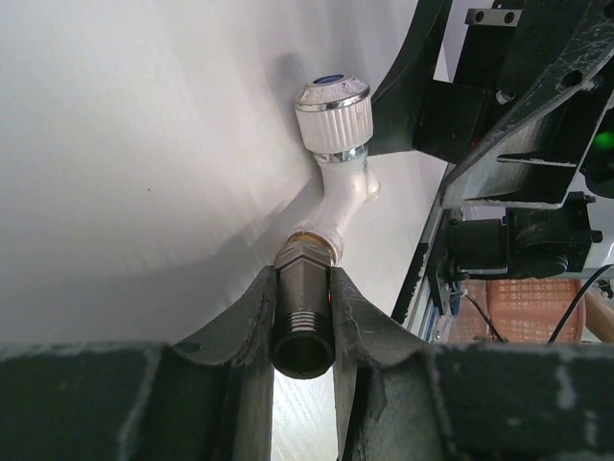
Along the tool axis, the white elbow tap @ <333, 105> sits beyond the tool tip by 75 millimetres.
The lateral correction needed for the white elbow tap @ <333, 105> is to the right.
The dark-grey metal fitting appears at a camera distance of 120 millimetres.
